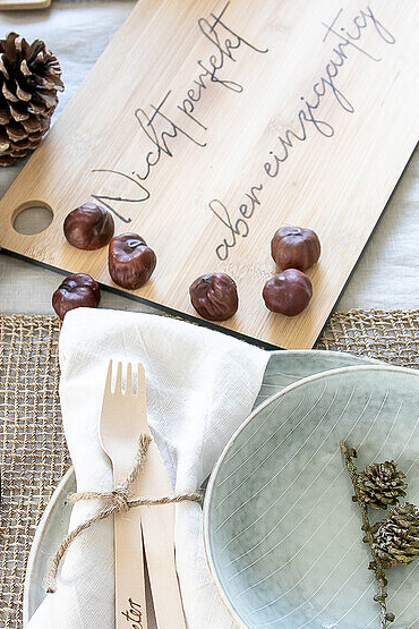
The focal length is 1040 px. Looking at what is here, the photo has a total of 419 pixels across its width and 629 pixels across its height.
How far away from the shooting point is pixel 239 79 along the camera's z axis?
95 cm

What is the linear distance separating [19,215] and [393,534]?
430 mm

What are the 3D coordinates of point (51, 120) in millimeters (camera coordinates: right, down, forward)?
(-141, -173, 937)

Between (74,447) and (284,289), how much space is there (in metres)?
0.21

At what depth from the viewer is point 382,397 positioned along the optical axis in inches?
27.0

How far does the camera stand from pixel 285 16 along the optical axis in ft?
3.22

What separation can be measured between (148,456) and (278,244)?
0.74 feet

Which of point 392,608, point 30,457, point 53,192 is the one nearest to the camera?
point 392,608

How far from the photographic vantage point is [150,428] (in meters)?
0.69

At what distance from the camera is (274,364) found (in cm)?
74

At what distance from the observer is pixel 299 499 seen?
68 centimetres

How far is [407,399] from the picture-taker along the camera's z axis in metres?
0.68

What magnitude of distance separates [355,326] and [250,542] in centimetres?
23

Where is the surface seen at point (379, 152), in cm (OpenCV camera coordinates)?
(15, -14, 89)

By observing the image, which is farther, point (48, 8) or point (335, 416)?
point (48, 8)

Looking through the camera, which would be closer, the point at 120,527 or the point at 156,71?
the point at 120,527

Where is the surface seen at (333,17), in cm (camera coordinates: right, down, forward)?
(12, -28, 97)

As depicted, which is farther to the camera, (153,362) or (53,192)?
(53,192)

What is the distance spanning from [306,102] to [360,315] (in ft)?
0.72

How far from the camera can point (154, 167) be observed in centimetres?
90

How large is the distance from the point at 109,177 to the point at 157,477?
0.33 metres

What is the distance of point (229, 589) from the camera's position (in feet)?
1.98

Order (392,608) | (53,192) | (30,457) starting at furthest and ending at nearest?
(53,192) > (30,457) > (392,608)
